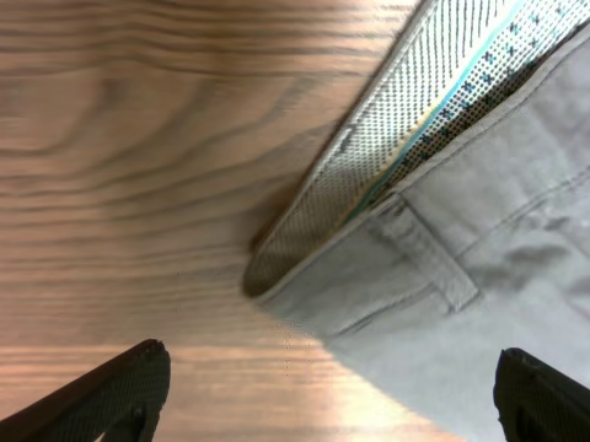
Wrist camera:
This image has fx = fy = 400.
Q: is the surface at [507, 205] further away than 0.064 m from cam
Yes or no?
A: Yes.
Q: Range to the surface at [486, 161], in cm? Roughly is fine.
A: 14 cm.
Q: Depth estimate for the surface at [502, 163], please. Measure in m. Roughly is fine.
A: 0.14 m.
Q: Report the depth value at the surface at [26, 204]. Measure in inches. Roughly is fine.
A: 6 in.
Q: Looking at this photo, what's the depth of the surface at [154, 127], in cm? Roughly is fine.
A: 14 cm.
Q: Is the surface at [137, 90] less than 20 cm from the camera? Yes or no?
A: Yes.
